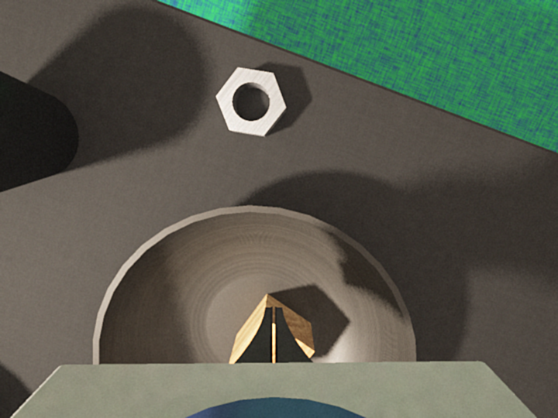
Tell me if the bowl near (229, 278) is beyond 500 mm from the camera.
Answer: No
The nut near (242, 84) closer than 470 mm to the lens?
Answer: Yes
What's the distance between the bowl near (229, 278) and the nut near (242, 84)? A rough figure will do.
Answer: ~111 mm
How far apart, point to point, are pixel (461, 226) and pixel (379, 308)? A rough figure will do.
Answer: ~72 mm
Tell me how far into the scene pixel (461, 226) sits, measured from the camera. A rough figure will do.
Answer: ~219 mm
